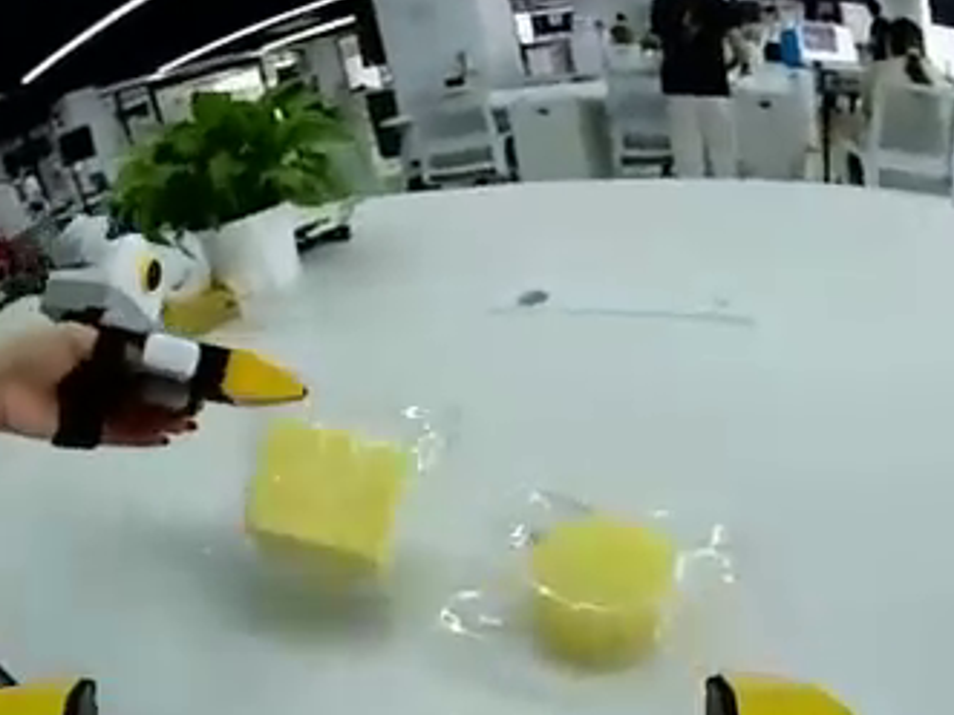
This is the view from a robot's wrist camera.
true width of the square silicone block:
3.7 inches.
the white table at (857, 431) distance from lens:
14.3 inches.
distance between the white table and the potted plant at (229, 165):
30.3 inches.
